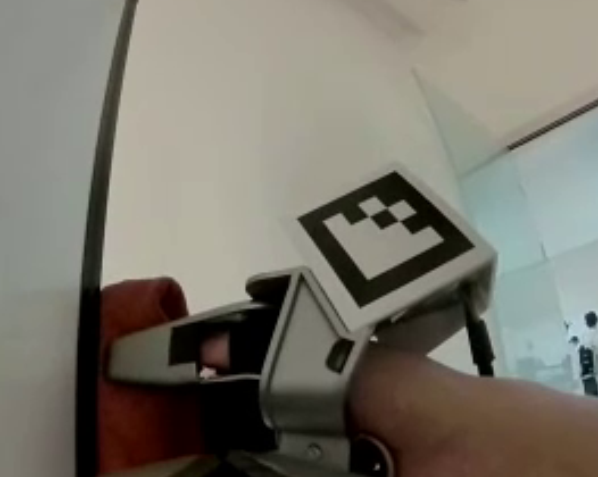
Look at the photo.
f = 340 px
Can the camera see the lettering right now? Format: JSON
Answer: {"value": false}
cloth visible? Format: JSON
Answer: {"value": true}
Depth to point (21,246), please. Measure in m. Format: JSON
Answer: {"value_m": 0.123}
Please report the distance between the lens and point (471,137). Measure in m. Format: JSON
Answer: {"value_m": 1.441}
